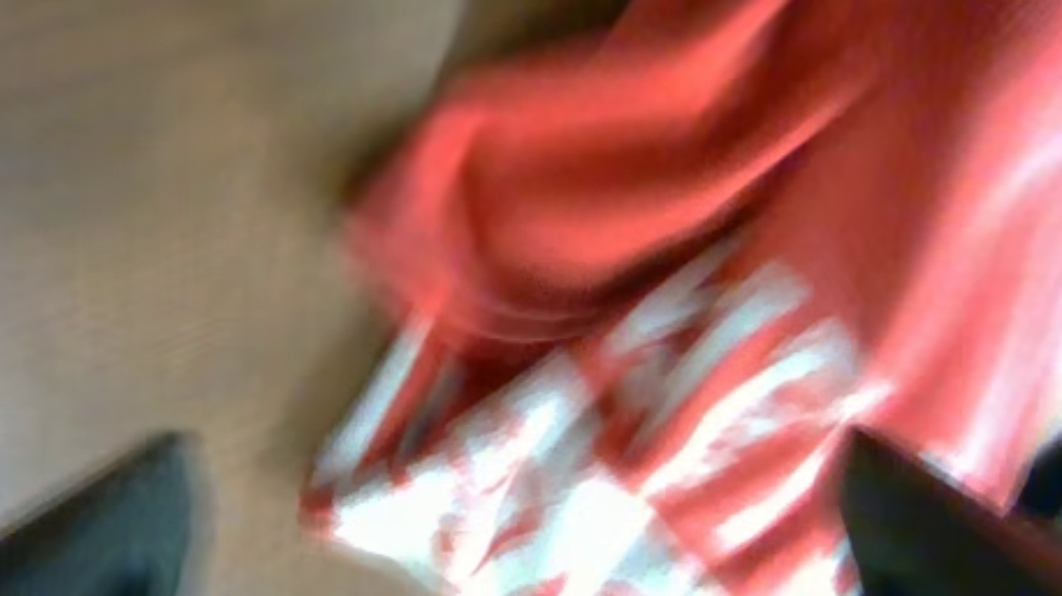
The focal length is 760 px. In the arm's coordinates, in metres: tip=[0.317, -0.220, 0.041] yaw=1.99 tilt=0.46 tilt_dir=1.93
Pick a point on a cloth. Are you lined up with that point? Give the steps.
Cloth: pixel (731, 226)
Where the gripper would land: (386, 266)
Offset right in the image ≈ 0.062 m
Offset up in the image ≈ 0.004 m
Image right, in the arm's axes = (cos(yaw), sin(yaw)) = (cos(1.99), sin(1.99)) = (-0.407, 0.913)
Image up, in the arm's axes = (-sin(yaw), cos(yaw)) = (-0.913, -0.407)
Move = offset right × image right + offset up × image up = 0.062 × (-0.407, 0.913) + 0.004 × (-0.913, -0.407) = (-0.029, 0.055) m
Target = tip + move = (0.317, -0.220) + (-0.029, 0.055) = (0.288, -0.165) m
Length of the move = √((-0.029)² + 0.055²) = 0.062 m
Lined up (within 0.02 m)? 0.062 ≥ 0.02, so no
